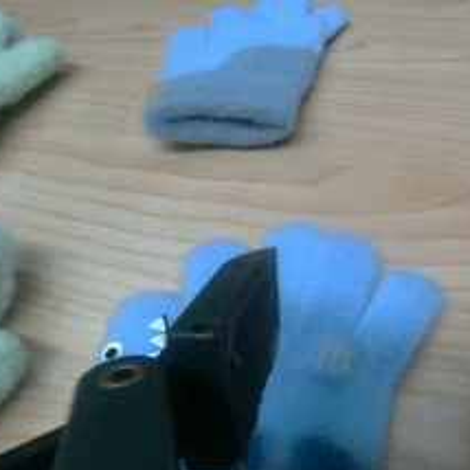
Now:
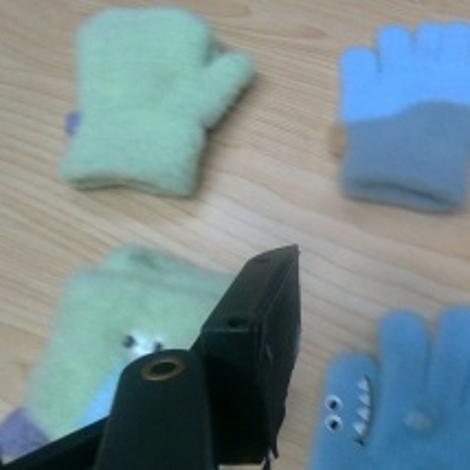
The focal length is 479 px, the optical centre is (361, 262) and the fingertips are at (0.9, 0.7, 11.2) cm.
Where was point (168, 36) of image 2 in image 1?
out of view
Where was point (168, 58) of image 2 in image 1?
out of view
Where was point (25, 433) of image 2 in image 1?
out of view
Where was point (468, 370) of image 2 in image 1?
[299, 281]
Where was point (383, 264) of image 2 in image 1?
[203, 204]
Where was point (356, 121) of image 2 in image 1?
[176, 77]
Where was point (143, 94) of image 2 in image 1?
out of view
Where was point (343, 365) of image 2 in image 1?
[132, 312]
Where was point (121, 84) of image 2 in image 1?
out of view
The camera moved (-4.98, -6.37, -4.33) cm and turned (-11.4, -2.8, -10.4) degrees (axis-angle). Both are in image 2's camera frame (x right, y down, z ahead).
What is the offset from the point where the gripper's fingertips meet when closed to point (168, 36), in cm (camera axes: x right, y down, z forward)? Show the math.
Same point in image 1: out of view, so can't triangulate
Estimated depth ~ 23.6 cm
Right of the camera ~ -9.6 cm
Down from the camera ~ -11.3 cm
Offset = (right, down, depth) - fingertips = (-9.6, -11.3, 23.6) - (0.9, 0.7, 11.2) = (-10.5, -12.0, 12.4) cm
Would the fingertips close on that exact spot? no
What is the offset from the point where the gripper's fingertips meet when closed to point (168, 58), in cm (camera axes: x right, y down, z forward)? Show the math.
Same point in image 1: out of view, so can't triangulate
Estimated depth ~ 23.2 cm
Right of the camera ~ -9.5 cm
Down from the camera ~ -10.0 cm
Offset = (right, down, depth) - fingertips = (-9.5, -10.0, 23.2) - (0.9, 0.7, 11.2) = (-10.4, -10.7, 12.0) cm
Would the fingertips close on that exact spot? no
